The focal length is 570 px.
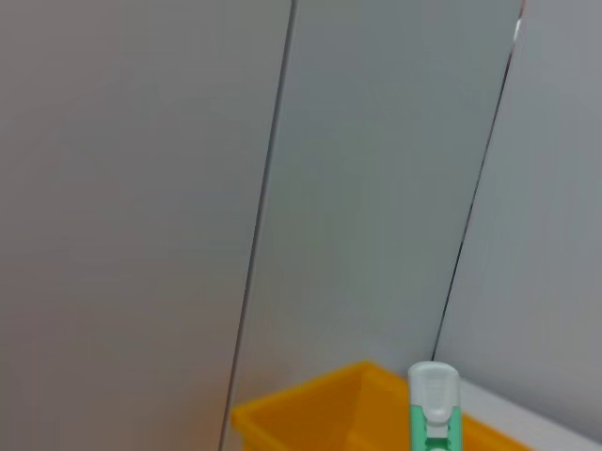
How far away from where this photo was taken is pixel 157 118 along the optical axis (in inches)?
11.70

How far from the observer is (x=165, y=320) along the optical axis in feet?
1.126

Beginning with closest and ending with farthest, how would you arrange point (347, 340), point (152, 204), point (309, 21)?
point (152, 204) < point (309, 21) < point (347, 340)

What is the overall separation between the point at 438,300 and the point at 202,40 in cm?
48.9

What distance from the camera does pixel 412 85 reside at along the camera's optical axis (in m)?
0.491

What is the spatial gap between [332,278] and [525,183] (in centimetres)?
30.9

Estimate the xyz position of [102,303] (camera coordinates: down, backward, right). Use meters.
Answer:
(0.040, -0.306, -0.102)

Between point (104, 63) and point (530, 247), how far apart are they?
0.546 metres

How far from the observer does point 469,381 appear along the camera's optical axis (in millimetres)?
723

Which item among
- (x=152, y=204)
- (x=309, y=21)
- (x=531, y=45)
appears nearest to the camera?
(x=152, y=204)

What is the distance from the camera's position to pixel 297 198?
0.409 meters

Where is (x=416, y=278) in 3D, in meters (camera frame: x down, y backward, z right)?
(0.055, -0.620, 0.131)

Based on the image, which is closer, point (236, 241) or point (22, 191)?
point (22, 191)

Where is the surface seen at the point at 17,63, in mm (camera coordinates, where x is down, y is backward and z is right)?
(-68, -239, -114)

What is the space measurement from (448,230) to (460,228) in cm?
3.7

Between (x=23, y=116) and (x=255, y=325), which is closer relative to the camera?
(x=23, y=116)

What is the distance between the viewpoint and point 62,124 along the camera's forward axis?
0.260 meters

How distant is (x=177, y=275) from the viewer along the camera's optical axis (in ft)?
1.115

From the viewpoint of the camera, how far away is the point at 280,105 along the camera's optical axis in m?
0.366

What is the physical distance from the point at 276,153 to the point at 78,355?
170mm

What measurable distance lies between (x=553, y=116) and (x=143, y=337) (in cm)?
51.4

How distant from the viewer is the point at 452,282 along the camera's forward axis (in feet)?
2.368

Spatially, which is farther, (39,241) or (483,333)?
(483,333)
